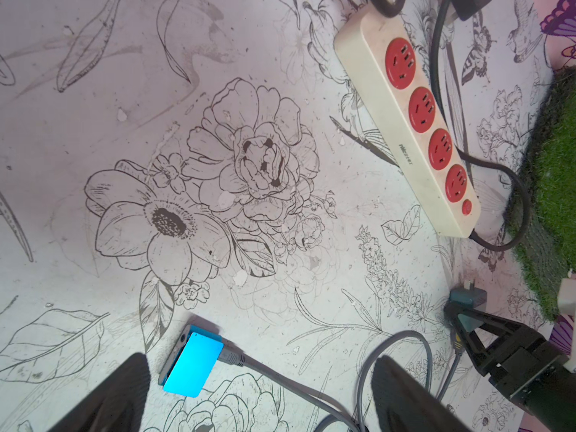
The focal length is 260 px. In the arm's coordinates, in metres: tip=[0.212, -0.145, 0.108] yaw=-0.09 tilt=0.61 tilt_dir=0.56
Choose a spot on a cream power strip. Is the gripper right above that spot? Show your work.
Cream power strip: pixel (375, 51)
Where the gripper would land: (194, 286)
Gap right in the picture ≈ 0.139 m
Gap up in the picture ≈ 0.164 m
Picture right, in the arm's axes = (cos(yaw), sin(yaw)) = (cos(-0.09), sin(-0.09)) = (0.996, -0.090)
Picture up, in the arm's axes = (-sin(yaw), cos(yaw)) = (0.090, 0.996)
Move = gap right × picture right + gap up × picture up = 0.139 × (0.996, -0.090) + 0.164 × (0.090, 0.996) = (0.153, 0.151) m
New position = tip + move = (0.212, -0.145) + (0.153, 0.151) = (0.365, 0.006) m
Distance to move = √(0.153² + 0.151²) = 0.215 m
Lined up (within 0.02 m)? 0.215 ≥ 0.02, so no
